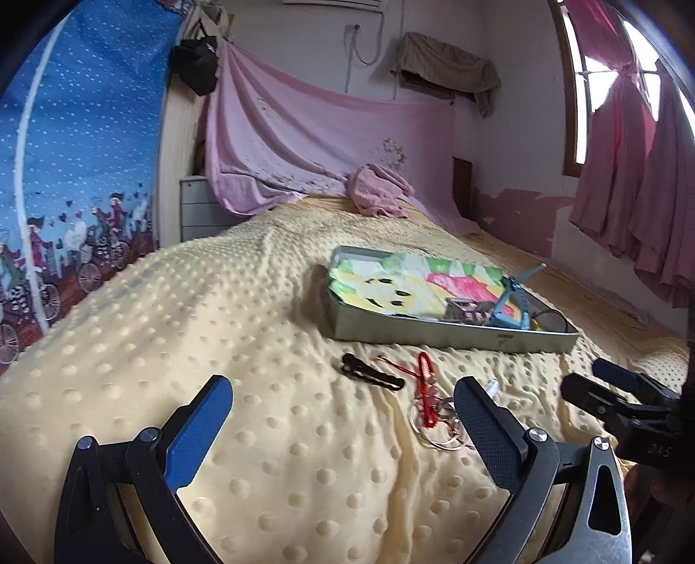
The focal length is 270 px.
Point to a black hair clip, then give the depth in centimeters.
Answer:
(372, 376), 19.7 centimeters

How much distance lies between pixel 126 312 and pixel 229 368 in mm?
99

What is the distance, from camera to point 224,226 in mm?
1271

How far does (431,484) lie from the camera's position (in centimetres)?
13.0

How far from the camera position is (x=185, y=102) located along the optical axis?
915 millimetres

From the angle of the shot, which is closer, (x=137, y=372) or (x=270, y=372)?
(x=137, y=372)

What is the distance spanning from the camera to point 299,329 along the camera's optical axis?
0.248 meters

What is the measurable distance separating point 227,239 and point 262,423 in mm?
476

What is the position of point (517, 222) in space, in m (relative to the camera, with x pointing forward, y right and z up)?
(1.327, 1.060, 0.489)

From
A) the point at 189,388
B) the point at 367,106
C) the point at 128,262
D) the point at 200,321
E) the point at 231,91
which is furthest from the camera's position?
the point at 367,106

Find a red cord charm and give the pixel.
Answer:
(425, 382)

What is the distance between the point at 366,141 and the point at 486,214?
97.4 cm

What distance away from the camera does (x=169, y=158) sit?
3.172ft

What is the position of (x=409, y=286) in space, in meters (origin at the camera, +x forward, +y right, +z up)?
(0.405, 0.102, 0.024)

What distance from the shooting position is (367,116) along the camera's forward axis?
1.471 m

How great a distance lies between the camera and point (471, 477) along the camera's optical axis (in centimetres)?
13.2

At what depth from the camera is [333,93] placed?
1.384 meters

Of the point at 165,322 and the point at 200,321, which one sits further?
the point at 200,321

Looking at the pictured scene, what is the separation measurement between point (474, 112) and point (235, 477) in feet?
7.645
